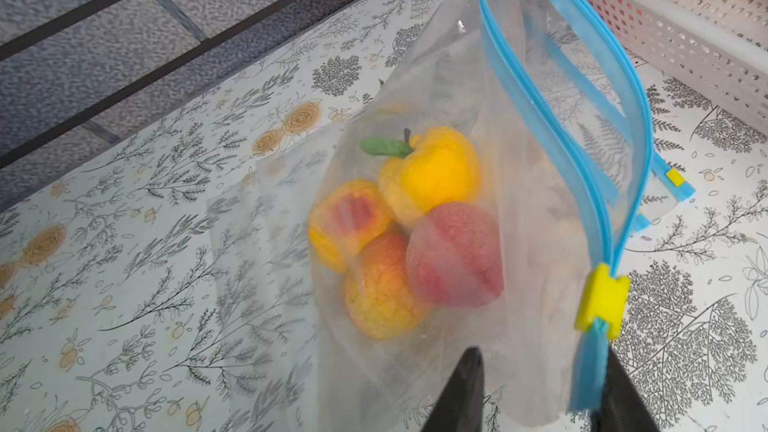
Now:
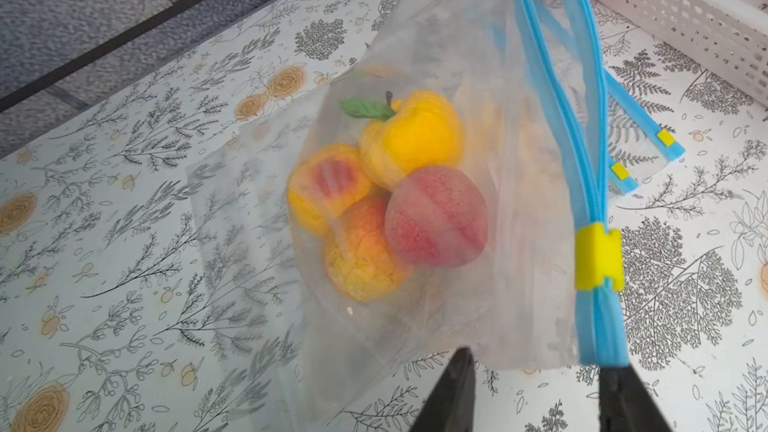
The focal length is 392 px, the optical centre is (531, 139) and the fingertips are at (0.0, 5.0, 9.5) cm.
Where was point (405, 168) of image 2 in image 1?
[423, 206]
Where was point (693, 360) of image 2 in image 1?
[704, 418]
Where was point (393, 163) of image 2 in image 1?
[411, 200]
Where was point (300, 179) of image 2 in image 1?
[319, 215]
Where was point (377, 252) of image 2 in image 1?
[397, 287]
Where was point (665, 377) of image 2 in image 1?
out of view
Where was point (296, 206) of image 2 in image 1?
[316, 242]
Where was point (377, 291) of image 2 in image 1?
[398, 327]
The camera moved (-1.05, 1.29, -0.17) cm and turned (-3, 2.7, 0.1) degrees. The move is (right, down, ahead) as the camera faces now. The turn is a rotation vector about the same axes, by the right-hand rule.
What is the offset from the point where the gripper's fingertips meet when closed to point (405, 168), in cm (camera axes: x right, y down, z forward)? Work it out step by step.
In image 1: (423, 206)
Lens distortion: small, but non-square pixels can throw off triangulation
Depth ≈ 24.4 cm
Right of the camera = (x − centre x) × depth ÷ focal length = (405 − 531) × 24.4 ÷ 392 = -7.8 cm
Down from the camera = (y − centre y) × depth ÷ focal length = (168 − 139) × 24.4 ÷ 392 = 1.8 cm
From the fingertips = (right, down, depth) − fingertips = (-7.8, 1.8, 24.4) − (0.0, 5.0, 9.5) = (-7.8, -3.2, 14.9) cm
If I closed now, would that point be between the fingertips? no
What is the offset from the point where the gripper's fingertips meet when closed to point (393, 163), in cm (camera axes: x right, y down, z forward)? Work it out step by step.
In image 1: (411, 200)
Lens distortion: small, but non-square pixels can throw off triangulation
Depth ≈ 24.4 cm
Right of the camera = (x − centre x) × depth ÷ focal length = (393 − 531) × 24.4 ÷ 392 = -8.6 cm
Down from the camera = (y − centre y) × depth ÷ focal length = (163 − 139) × 24.4 ÷ 392 = 1.5 cm
From the fingertips = (right, down, depth) − fingertips = (-8.6, 1.5, 24.4) − (0.0, 5.0, 9.5) = (-8.6, -3.5, 14.9) cm
If I closed now, would that point be between the fingertips? no
